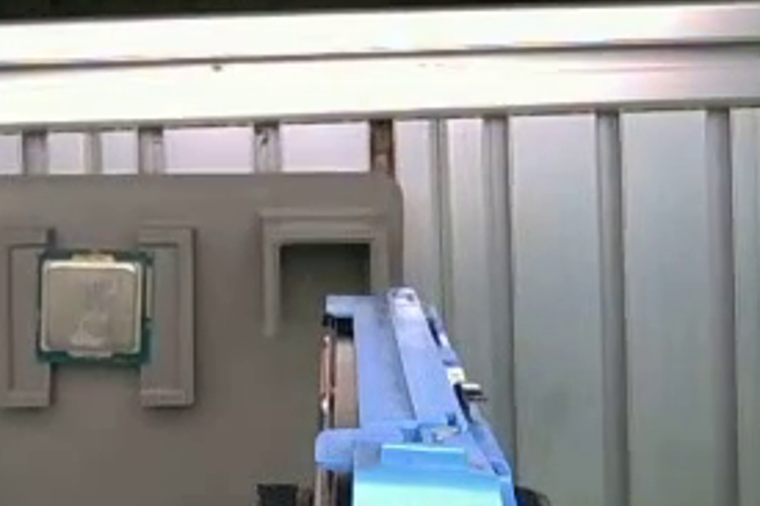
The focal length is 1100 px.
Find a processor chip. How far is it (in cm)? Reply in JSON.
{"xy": [89, 291], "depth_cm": 35.7}
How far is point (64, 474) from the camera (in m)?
0.368
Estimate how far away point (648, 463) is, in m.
0.388
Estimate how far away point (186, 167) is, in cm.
37.6
